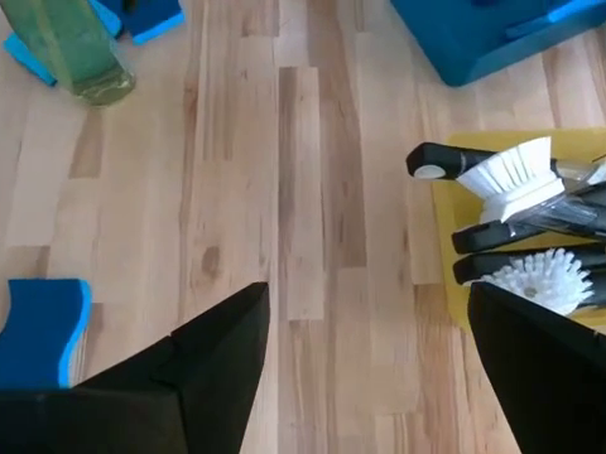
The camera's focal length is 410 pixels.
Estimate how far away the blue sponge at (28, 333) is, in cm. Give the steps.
Physical size ~ 6.4 cm
Edges: (4, 326), (73, 346)
Size in pixels = sqrt((73 - 4)**2 + (346 - 326)**2) = 72 px
Distance = focal length * physical size / size in pixels = 410 * 6.4 / 72 = 36.4 cm
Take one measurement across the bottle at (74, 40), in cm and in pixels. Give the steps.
Physical size ~ 6.7 cm
Edges: (42, 61), (101, 23)
Size in pixels = sqrt((101 - 42)**2 + (61 - 23)**2) = 70 px
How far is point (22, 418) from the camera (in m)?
0.035
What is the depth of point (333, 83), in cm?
46.0
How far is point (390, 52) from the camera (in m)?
0.475
